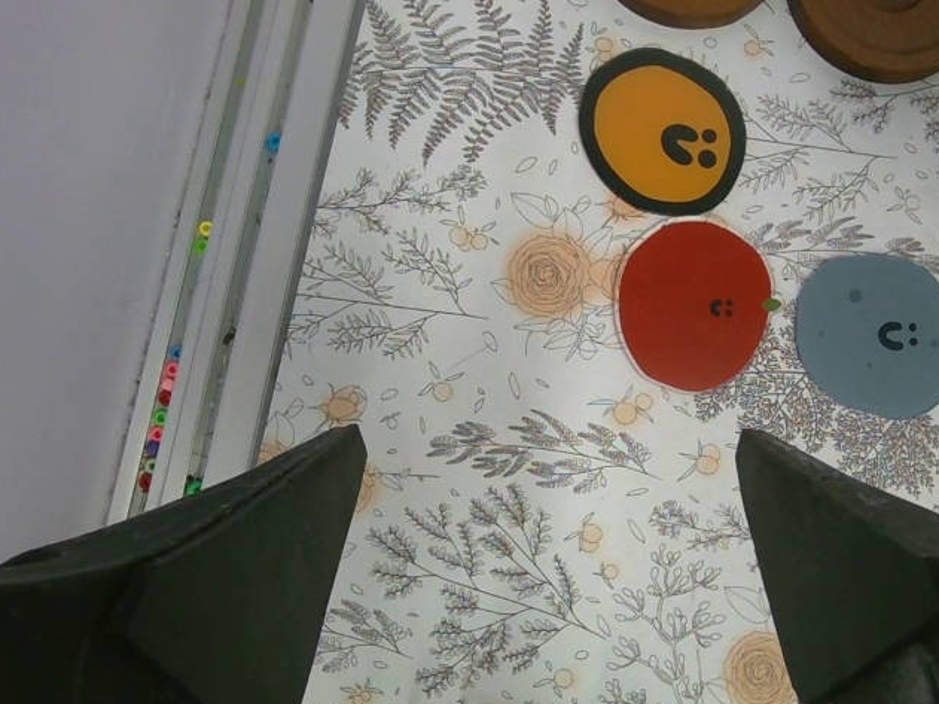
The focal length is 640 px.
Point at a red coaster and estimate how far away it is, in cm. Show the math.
Position in the image: (695, 305)
Edge pixels: (679, 388), (706, 222)
Apparent span = sqrt((706 - 679)^2 + (388 - 222)^2) = 168 px
Actual span ≈ 8.5 cm
Depth = focal length * actual span / apparent span = 640 * 8.5 / 168 = 32.4 cm
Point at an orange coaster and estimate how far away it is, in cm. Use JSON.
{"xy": [662, 131], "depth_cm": 32.6}
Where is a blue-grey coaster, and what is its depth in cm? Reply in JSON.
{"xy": [875, 334], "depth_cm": 32.5}
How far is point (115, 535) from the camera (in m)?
0.085
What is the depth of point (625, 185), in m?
0.323
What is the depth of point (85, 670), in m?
0.063
